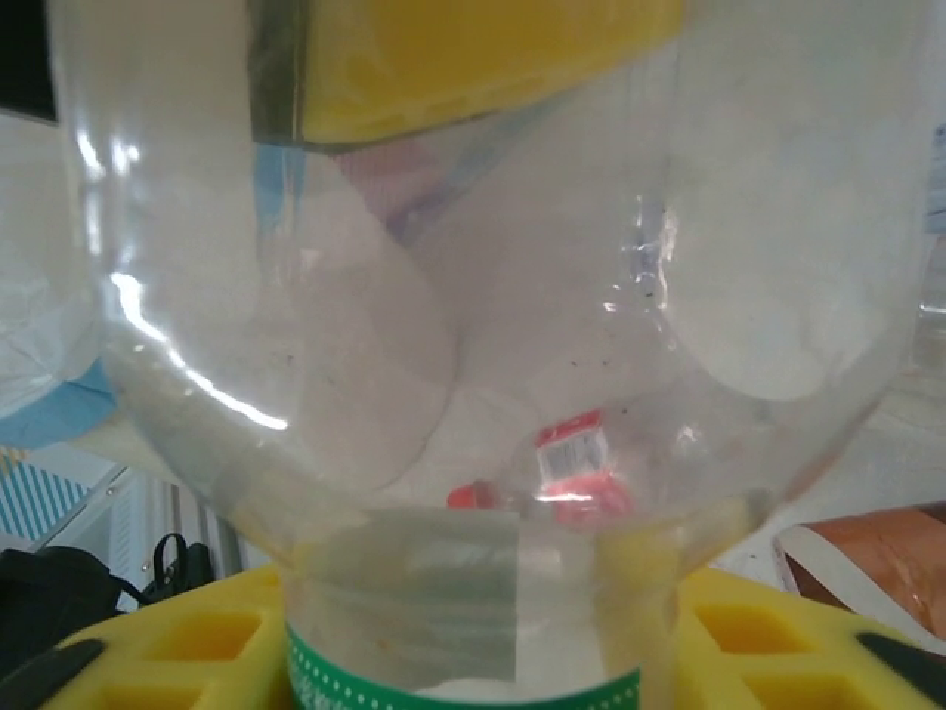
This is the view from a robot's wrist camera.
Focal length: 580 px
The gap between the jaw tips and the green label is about four centimetres.
